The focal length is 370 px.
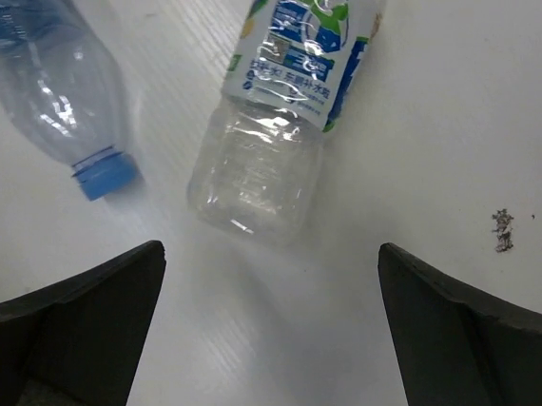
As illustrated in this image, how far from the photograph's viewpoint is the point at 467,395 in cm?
7.6

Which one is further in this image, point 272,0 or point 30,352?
point 272,0

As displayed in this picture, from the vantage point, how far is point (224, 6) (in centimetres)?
24.3

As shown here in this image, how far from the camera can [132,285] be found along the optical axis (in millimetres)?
122

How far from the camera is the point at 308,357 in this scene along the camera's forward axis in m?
0.267

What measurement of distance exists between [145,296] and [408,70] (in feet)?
0.690

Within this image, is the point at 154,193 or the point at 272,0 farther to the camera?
the point at 154,193

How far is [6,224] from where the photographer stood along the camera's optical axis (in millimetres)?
269

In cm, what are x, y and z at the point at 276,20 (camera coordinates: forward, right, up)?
(18.2, 0.3, 9.0)

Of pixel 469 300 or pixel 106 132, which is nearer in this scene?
pixel 469 300

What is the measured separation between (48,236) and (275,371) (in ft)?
0.618

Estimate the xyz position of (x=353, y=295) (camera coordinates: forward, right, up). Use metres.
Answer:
(0.260, 0.058, -0.065)

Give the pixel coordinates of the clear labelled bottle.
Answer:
[276, 120]

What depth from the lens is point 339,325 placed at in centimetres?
26.3

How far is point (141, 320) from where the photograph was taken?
12.8 cm

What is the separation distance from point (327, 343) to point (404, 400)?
72 millimetres

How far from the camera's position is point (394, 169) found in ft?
0.817

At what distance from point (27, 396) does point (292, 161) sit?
0.497ft
